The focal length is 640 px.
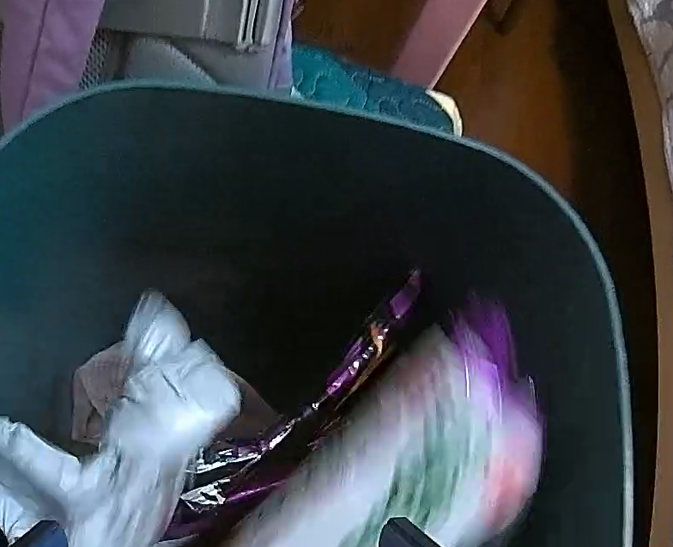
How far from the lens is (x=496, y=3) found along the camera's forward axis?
135.8 cm

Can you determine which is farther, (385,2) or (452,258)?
(385,2)

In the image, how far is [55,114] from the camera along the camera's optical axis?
19.2 centimetres

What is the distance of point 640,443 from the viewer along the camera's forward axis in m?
0.996

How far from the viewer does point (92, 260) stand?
26.9 cm

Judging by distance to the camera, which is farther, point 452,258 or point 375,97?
point 375,97

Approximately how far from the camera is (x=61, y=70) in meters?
0.312

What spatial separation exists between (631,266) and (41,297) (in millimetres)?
1148

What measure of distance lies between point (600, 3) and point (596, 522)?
5.222 ft

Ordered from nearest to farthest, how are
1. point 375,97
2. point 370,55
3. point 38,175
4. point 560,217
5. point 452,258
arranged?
point 38,175, point 560,217, point 452,258, point 375,97, point 370,55

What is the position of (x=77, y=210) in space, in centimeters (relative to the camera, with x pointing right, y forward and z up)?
(-9.9, 23.6, 2.7)

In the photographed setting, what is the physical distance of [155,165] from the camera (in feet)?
0.793

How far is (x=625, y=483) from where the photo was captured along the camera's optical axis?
0.190 meters

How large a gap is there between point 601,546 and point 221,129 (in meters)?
0.197

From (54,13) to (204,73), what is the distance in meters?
0.100

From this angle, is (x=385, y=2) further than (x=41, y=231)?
Yes

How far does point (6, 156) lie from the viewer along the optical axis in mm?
181

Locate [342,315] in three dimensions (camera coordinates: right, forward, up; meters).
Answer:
(0.003, 0.334, -0.022)

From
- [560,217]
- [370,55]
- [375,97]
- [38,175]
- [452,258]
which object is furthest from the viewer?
[370,55]

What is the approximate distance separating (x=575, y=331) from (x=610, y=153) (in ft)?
3.918

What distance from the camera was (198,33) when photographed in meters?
0.345

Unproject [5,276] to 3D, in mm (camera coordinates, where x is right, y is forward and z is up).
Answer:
(-113, 202, 2)

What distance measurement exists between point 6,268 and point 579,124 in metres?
1.294
